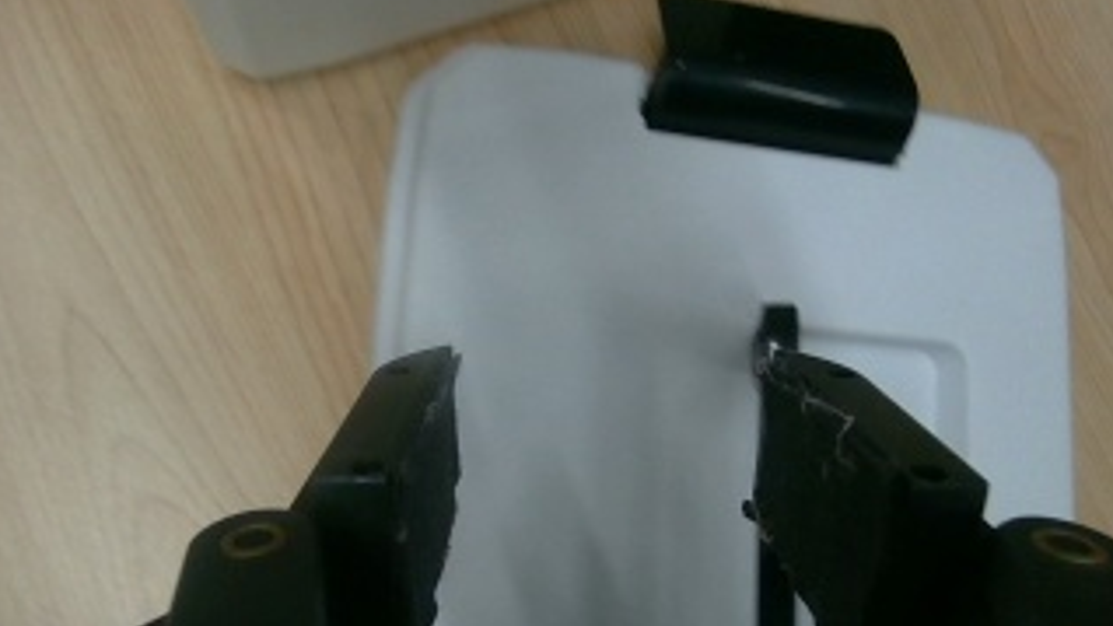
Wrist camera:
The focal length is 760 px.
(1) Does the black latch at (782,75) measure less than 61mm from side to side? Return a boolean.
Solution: True
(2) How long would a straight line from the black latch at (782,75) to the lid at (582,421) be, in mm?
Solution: 93mm.
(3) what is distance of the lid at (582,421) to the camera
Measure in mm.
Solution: 169mm.
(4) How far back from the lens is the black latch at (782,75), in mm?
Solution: 177mm.
